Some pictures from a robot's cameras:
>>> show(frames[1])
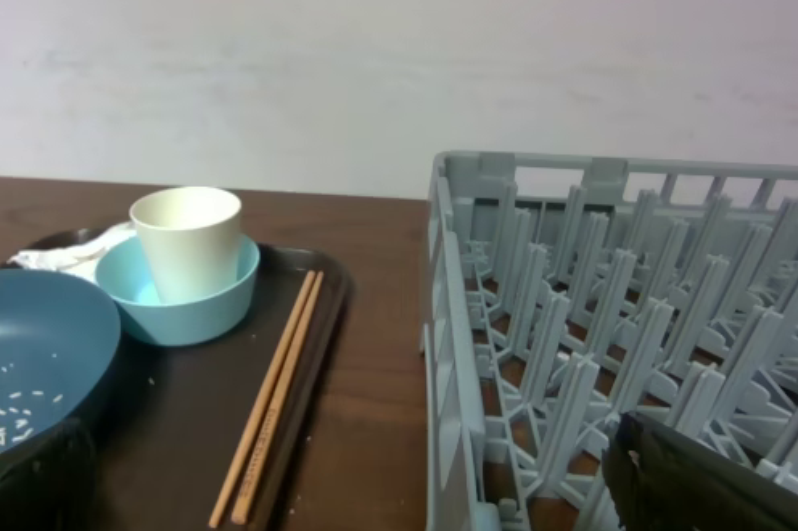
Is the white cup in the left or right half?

left

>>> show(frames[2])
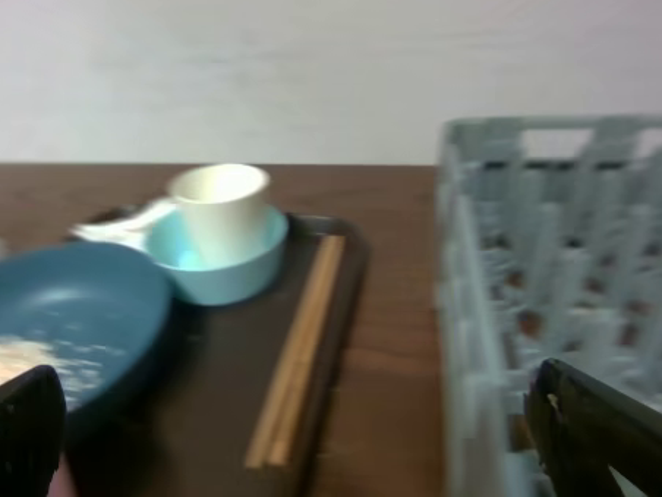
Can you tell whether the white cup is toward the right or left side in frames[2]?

left

